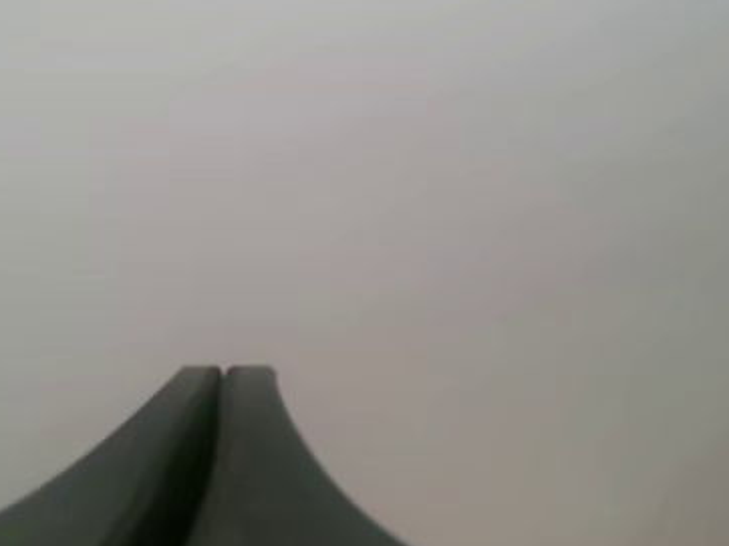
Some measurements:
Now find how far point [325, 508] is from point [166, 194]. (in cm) My estimate is 47.1 cm.
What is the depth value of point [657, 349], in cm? Its depth is about 51.4 cm.
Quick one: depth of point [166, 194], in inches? 20.6 in, roughly.
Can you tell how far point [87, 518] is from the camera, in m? Roughly 0.071 m from the viewpoint.
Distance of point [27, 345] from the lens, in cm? It's 55.4 cm away.
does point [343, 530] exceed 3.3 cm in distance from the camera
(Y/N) Y
